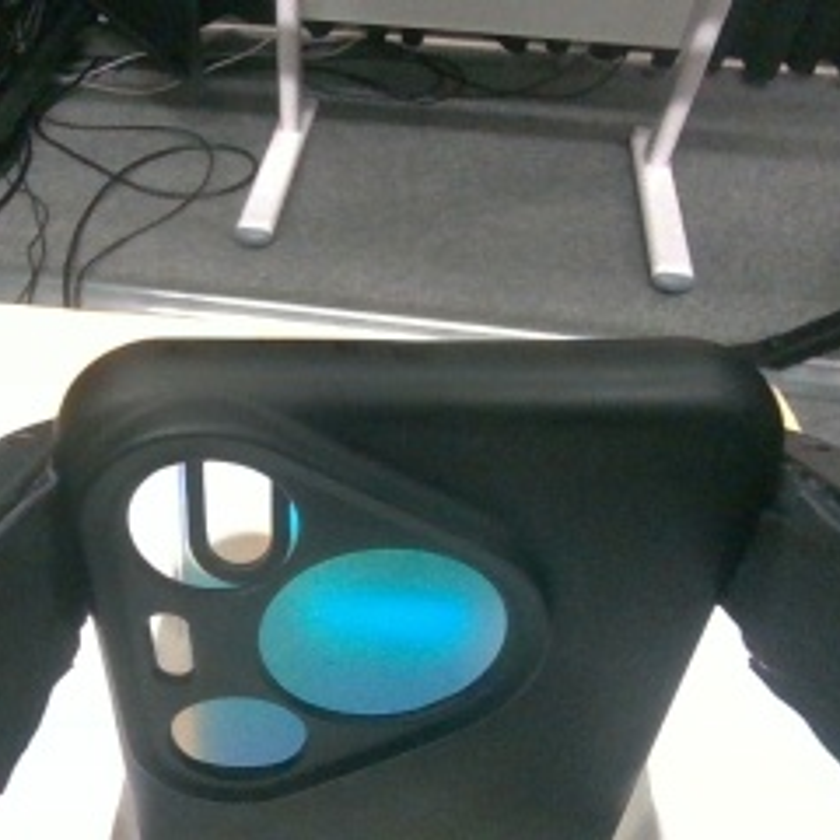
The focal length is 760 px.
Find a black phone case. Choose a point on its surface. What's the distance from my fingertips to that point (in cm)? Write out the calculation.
Where the fingertips would meet: pixel (384, 462), depth: about 11.2 cm
Black phone case: pixel (407, 579), depth: about 8.2 cm
Ahead = object depth - fingertip depth = 8.2 - 11.2 = -3.0 cm
Right of the fingertips: about 0.0 cm
Down from the fingertips: about 1.1 cm
Straight-line distance = sqrt(ahead^2 + right^2 + down^2) = sqrt((-3.0)^2 + 0.0^2 + 1.1^2) = 3.2 cm
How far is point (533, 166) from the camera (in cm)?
160.4
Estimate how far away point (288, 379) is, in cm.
7.6
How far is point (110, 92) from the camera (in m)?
1.762
